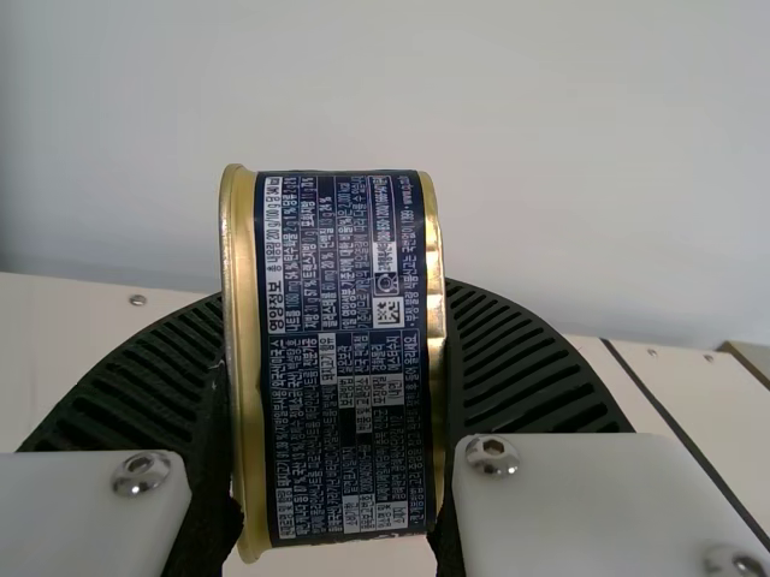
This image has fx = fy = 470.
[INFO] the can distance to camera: 10 centimetres
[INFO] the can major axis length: 8 centimetres
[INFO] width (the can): 5 centimetres
